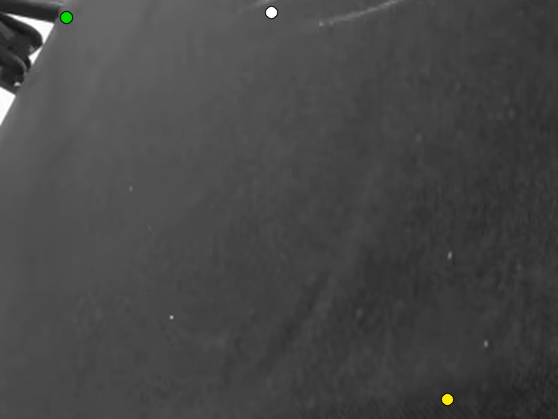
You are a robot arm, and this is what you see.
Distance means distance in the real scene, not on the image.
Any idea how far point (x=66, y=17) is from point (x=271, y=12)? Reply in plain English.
~38.0 cm
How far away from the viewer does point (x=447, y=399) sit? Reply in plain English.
About 13.7 cm.
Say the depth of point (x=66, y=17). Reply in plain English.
64.0 cm, roughly.
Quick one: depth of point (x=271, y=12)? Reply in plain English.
About 28.8 cm.
